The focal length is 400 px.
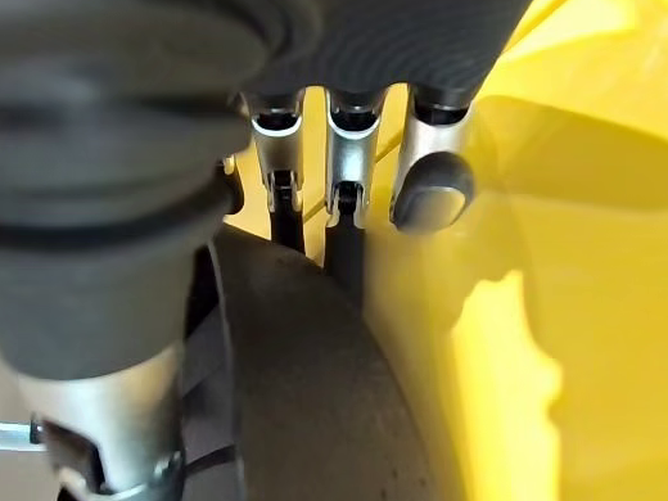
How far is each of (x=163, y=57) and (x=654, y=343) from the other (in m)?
0.125

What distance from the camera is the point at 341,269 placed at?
147 mm

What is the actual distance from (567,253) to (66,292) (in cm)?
12.6

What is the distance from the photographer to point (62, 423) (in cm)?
6.6

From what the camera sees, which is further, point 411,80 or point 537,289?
point 537,289

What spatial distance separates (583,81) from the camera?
5.22 inches

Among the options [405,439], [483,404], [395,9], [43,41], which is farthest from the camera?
[483,404]

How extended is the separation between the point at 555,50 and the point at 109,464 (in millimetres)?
169

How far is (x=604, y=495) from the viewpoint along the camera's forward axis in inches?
3.92

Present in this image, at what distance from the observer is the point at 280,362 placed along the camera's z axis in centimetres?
8.8

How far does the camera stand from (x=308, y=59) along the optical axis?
0.076 meters

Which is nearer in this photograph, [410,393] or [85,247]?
[85,247]

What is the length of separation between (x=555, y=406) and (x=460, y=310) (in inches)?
1.52

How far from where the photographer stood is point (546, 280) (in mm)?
124

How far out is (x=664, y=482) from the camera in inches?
3.68

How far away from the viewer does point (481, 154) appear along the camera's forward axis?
147 millimetres

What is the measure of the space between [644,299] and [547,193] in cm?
4.1

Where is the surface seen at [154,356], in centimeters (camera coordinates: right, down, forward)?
(-3.0, 1.8, 6.6)

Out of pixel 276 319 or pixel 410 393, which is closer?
pixel 276 319

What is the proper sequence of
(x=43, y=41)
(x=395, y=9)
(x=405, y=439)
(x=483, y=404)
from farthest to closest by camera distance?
(x=483, y=404) > (x=405, y=439) > (x=395, y=9) > (x=43, y=41)

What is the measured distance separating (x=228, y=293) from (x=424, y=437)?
3.40 inches

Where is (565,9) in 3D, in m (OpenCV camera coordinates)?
(0.076, -0.078, 0.139)

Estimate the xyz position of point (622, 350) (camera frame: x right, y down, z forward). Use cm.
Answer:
(7.6, 2.6, 10.7)
